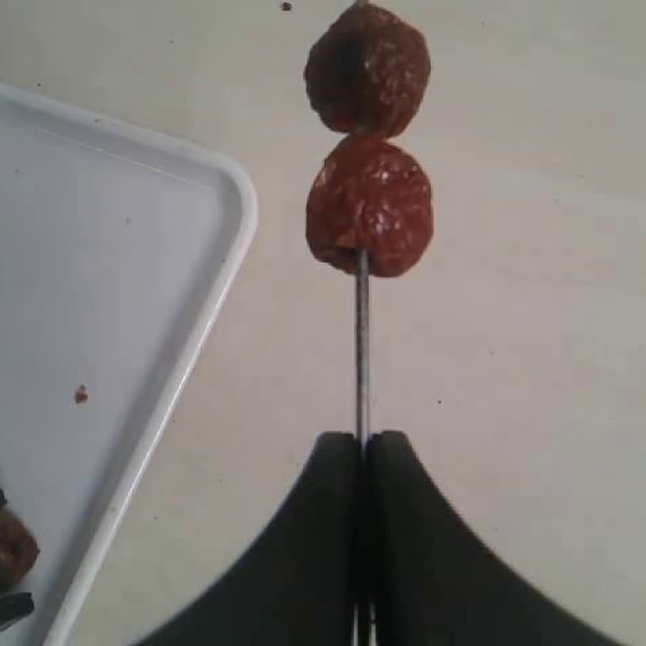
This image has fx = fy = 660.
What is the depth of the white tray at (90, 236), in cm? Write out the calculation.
Real size ≈ 19.7 cm
Opposite edges: (92, 113), (92, 580)
Apparent size = 580 - 113 = 467 px
Depth = focal length * real size / apparent size = 660 * 19.7 / 467 = 27.8 cm
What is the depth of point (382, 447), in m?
0.107
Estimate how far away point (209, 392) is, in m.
0.260
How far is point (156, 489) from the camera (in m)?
0.255
